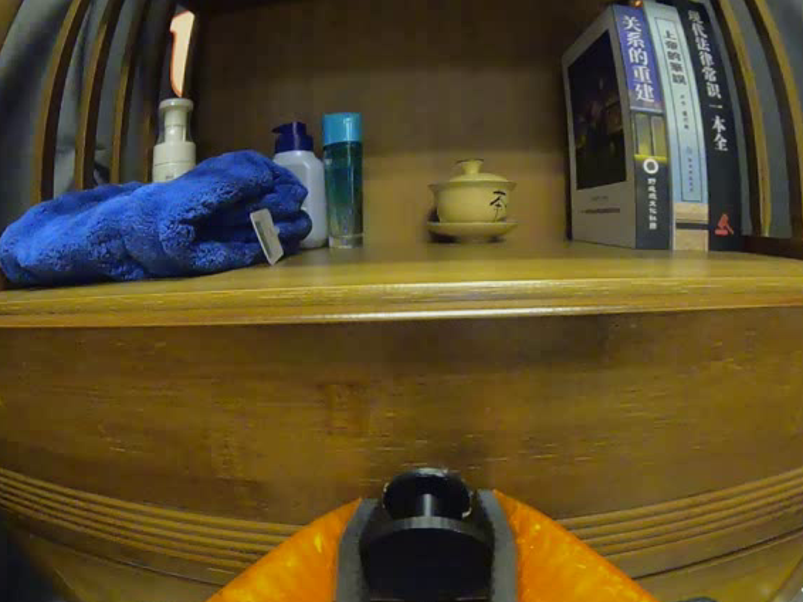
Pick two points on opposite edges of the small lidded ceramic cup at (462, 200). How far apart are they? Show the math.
Real size ≈ 7.3 cm
Edge pixels: (432, 201), (509, 199)
Size in the image = √((509 - 432)² + (201 - 199)²) = 77 px
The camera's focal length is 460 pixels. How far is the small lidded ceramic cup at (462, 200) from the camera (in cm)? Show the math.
Depth = focal length · real size / size in the image = 460 · 7.3 / 77 = 43.6 cm
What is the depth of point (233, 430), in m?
0.15
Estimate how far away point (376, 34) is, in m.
0.45
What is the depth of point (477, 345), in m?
0.15
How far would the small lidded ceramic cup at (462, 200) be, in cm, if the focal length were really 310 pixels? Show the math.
Depth = focal length · real size / size in the image = 310 · 7.3 / 77 = 29.4 cm
